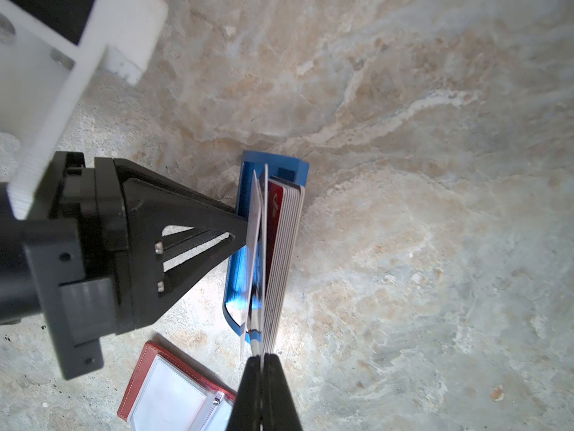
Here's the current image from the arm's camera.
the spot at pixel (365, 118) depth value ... 16.1cm.
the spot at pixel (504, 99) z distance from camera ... 15.1cm.
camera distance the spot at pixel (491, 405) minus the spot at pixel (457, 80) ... 2.3cm.
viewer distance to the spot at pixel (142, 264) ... 10.1cm.
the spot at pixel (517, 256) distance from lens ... 16.1cm.
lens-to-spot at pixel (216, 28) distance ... 16.5cm.
